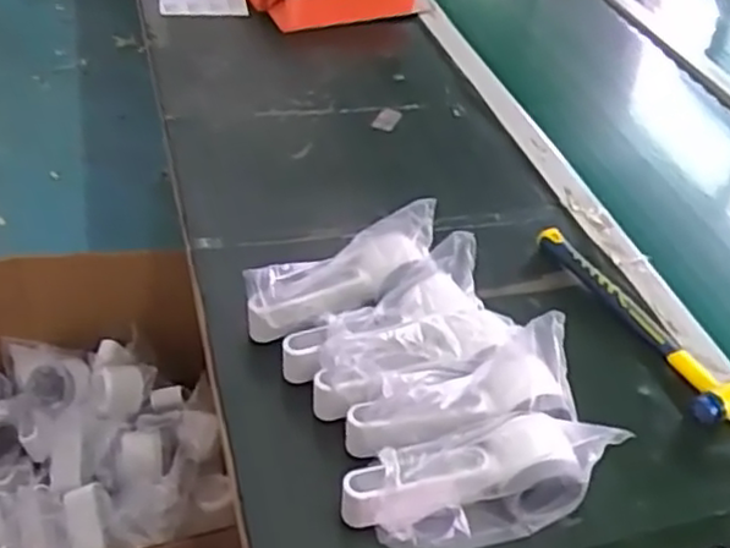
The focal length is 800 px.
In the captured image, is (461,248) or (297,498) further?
(461,248)

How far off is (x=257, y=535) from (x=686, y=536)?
30.8 centimetres

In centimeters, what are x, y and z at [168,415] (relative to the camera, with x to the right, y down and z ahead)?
(-22.8, 16.3, 92.3)

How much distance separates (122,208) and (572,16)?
114.9 centimetres

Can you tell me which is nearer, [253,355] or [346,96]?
[253,355]

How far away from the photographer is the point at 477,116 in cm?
99.4

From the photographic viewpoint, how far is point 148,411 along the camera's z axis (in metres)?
0.931

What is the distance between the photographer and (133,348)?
972 mm

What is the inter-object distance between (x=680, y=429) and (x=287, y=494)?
322 mm

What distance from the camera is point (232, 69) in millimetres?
1039

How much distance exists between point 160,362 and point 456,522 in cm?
53.4

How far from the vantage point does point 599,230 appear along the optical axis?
2.776 ft

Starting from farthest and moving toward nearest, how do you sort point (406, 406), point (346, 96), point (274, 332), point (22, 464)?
point (346, 96) > point (22, 464) > point (274, 332) > point (406, 406)

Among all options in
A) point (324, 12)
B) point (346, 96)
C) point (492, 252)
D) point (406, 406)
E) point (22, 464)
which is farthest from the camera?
point (324, 12)

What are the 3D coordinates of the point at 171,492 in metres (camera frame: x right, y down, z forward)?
(-0.198, 0.223, 0.817)

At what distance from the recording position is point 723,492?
622mm

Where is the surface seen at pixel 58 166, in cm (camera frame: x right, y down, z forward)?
(-80.8, -28.2, 209.3)

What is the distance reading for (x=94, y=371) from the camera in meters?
0.950

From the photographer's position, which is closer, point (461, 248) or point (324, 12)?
point (461, 248)

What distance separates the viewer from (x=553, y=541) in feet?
1.873

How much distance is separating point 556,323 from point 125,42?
2311mm

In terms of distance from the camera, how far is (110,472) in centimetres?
88.4

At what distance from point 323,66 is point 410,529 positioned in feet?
2.265
